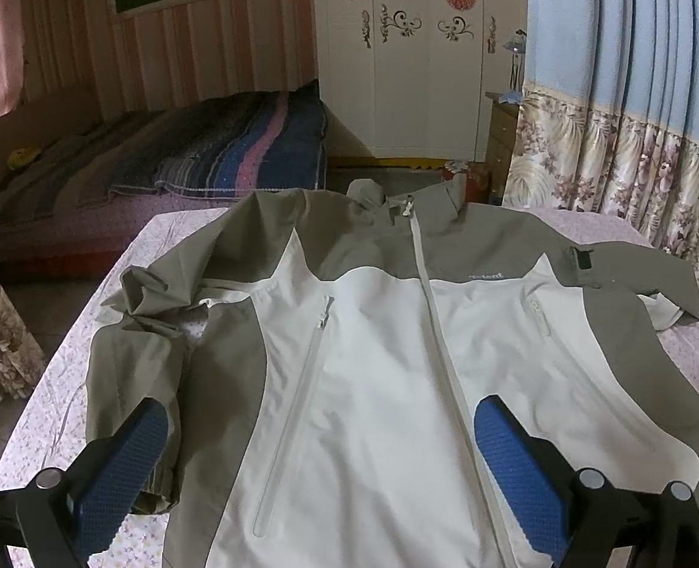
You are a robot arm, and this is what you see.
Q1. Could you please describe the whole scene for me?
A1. A grey and white zip-up jacket is spread over a flower-patterned cloth in the foreground, with dark and blue gripper fingers at the lower edges. Behind it are a bed with a striped cover, pale cabinet doors with scroll decorations, and a long curtain.

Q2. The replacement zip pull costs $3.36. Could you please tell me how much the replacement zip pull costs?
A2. $3.36

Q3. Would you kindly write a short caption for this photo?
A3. A two-tone zip-up garment lies spread out before a robot gripper in a bedroom.

Q4. how far the bed at (173, 162) from the surface at (166, 57)
Report lengths in metres.
A4. 2.05 m

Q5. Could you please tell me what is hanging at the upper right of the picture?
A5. A blue and floral curtain

